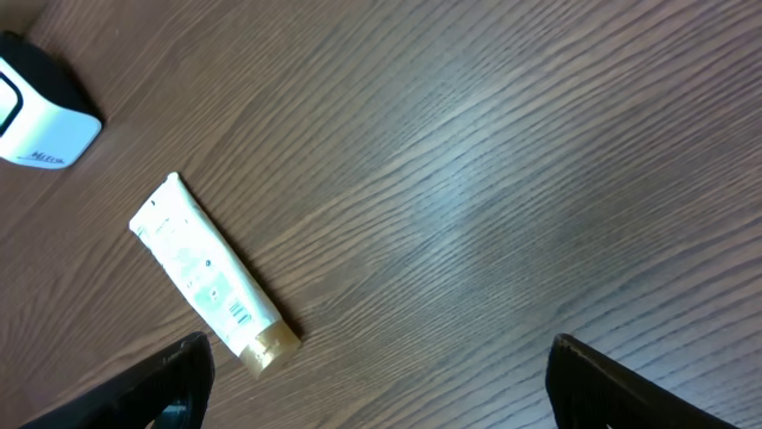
**How far do the fingertips need to slide left or right to match up with the tube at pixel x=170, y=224?
a) 20.1 cm right b) 20.1 cm left**
b

**Range to the tube?
a) 19.3 cm b) 137.2 cm c) 71.3 cm d) 37.1 cm**
d

